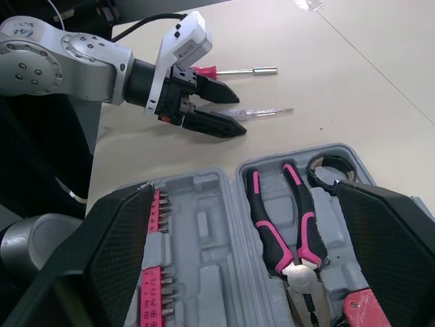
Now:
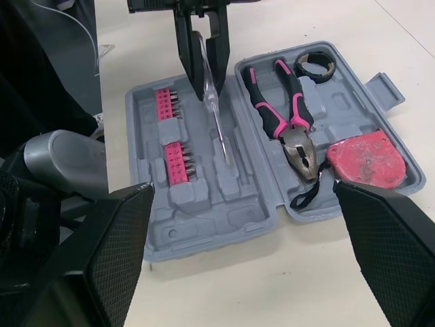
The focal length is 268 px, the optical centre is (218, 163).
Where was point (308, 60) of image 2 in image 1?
[323, 164]
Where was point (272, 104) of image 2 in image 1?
[277, 222]
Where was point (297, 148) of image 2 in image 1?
[304, 296]
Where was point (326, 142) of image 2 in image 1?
[343, 286]
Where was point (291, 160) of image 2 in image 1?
[296, 313]
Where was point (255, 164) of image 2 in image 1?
[248, 315]
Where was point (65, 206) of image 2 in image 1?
hidden
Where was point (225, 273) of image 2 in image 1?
out of view
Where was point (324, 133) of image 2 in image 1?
[341, 273]
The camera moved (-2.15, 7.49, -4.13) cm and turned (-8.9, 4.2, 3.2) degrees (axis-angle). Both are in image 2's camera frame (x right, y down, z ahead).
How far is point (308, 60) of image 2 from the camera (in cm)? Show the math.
In image 1: (323, 164)
Lens distortion: small
Without the rotation = (323, 164) rotated by (8.9, -4.2, -3.2) degrees = (301, 117)
Shift in y = 117 − 60 = 57 px
Pixels from centre = 117 − 163 = -46 px
Depth = (focal length × move down − pixels from centre × move ahead) / shift = (268 × 7.49 − (-46) × (-4.13)) / 57 = (2007.32 − 189.98) / 57 = 1817.34 / 57 = 31.9 cm
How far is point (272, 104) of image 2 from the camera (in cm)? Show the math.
In image 1: (277, 222)
Lens distortion: small
Without the rotation = (277, 222) rotated by (8.9, -4.2, -3.2) degrees = (258, 176)
Shift in y = 176 − 104 = 72 px
Pixels from centre = 176 − 163 = 13 px
Depth = (focal length × move down − pixels from centre × move ahead) / shift = (268 × 7.49 − 13 × (-4.13)) / 72 = (2007.32 − (-53.69)) / 72 = 2061.01 / 72 = 28.6 cm
